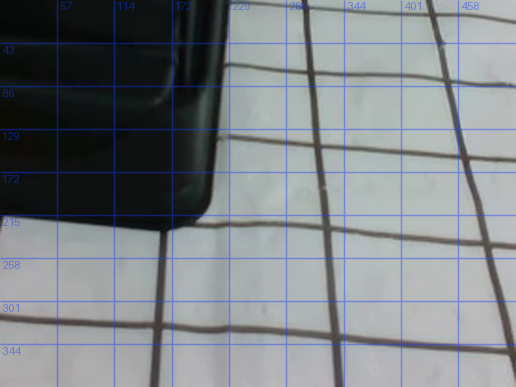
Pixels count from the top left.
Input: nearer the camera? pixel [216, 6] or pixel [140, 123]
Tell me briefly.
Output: Going with pixel [140, 123].
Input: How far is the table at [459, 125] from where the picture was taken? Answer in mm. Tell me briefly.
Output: It's roughly 418 millimeters from the lens.
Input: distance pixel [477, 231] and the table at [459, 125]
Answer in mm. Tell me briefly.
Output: About 54 millimeters apart.
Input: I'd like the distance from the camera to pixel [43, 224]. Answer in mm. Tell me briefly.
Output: Roughly 357 millimeters.
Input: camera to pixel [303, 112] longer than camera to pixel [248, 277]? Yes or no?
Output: Yes.
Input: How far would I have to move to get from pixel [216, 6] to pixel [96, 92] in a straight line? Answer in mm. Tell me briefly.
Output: Roughly 75 millimeters in a straight line.
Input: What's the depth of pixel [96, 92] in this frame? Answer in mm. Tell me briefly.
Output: It's 351 millimeters away.
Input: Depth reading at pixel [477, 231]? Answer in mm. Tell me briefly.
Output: Its depth is about 379 millimeters.
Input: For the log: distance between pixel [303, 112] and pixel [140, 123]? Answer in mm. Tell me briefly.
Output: Straight line: 86 millimeters.
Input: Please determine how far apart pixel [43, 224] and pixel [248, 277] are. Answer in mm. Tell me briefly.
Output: Somewhere around 68 millimeters.
